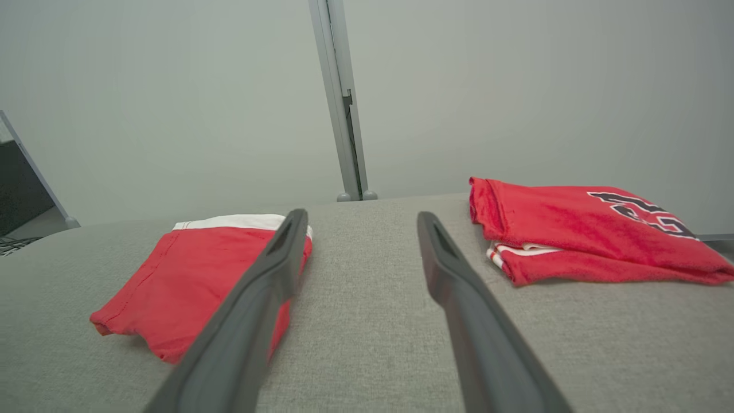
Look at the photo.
how far is it the surface at 546,57 to the surface at 602,398
61.3 cm.
how far is it the surface at 329,138 to the surface at 633,334
62.4 cm.
how far is it the surface at 476,45 to the surface at 58,254
83.2 cm.
